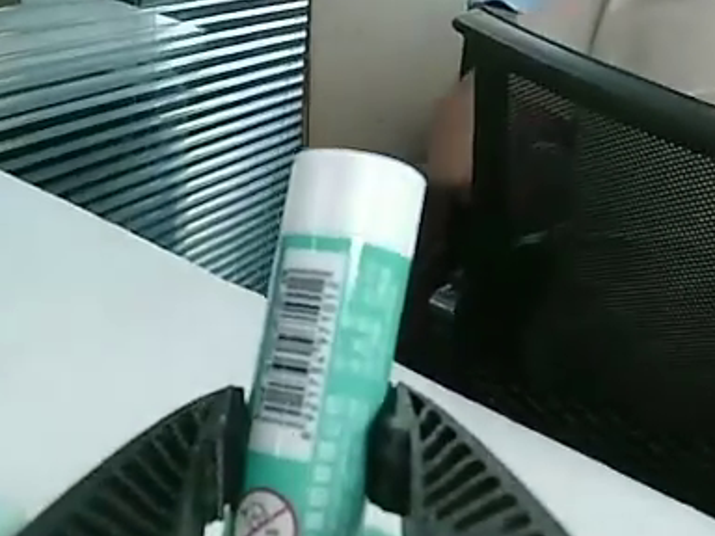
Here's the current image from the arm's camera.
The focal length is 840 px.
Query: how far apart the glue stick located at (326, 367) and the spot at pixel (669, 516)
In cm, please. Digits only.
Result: 33.8
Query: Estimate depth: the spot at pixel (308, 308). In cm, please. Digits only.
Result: 13.5
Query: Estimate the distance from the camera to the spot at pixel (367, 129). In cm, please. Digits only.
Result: 124.8
